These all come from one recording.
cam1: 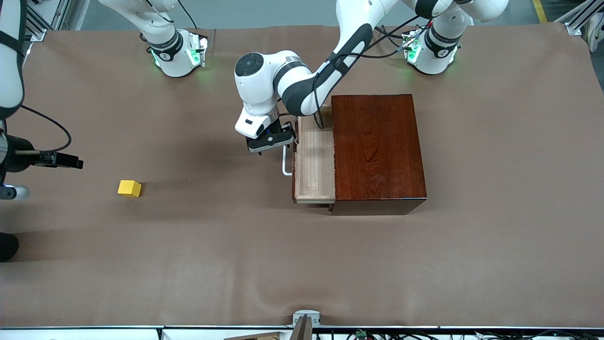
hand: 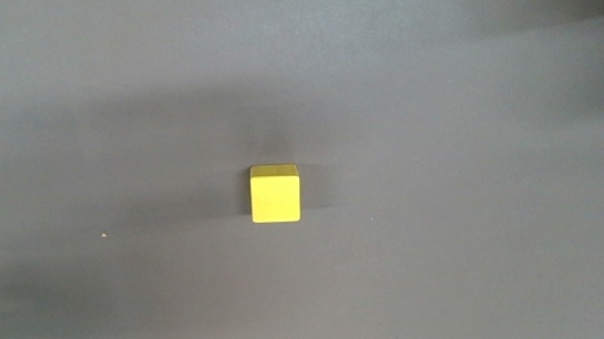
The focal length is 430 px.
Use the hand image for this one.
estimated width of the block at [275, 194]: 52 millimeters
